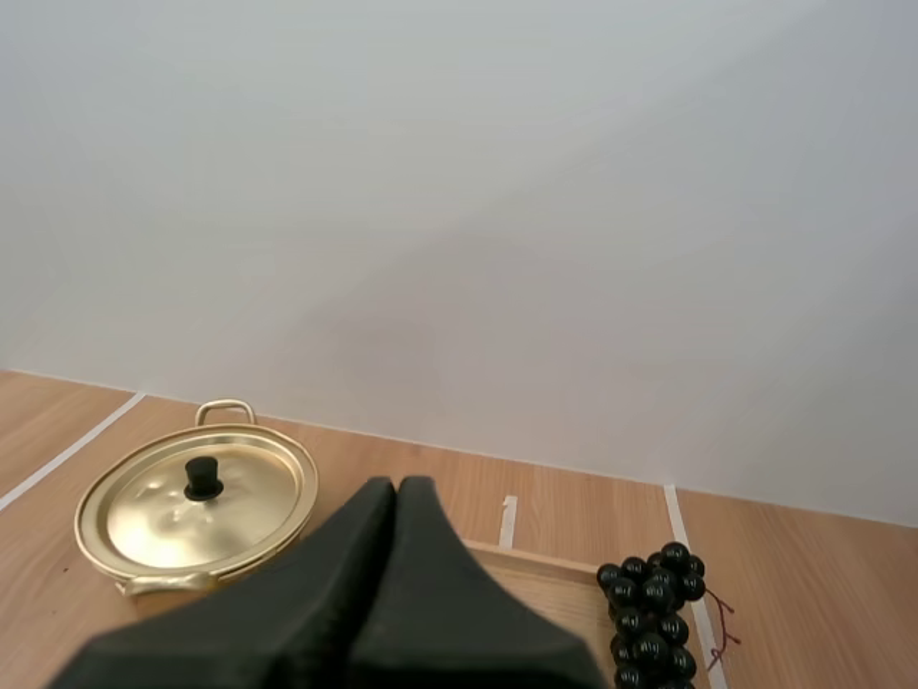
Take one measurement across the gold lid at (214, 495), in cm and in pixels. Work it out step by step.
Actual size ≈ 16.8 cm
Endpoints: (103, 570), (295, 441)
Size in pixels = √((295 - 103)² + (570 - 441)²) = 231 px
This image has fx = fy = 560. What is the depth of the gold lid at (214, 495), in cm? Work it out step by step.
Distance = focal length × actual size / size in pixels = 560 × 16.8 / 231 = 40.7 cm
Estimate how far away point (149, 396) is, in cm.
65.9
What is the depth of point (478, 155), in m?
0.471
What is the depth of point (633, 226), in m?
0.478
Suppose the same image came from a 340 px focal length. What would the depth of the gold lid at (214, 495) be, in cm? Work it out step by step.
Distance = focal length × actual size / size in pixels = 340 × 16.8 / 231 = 24.7 cm
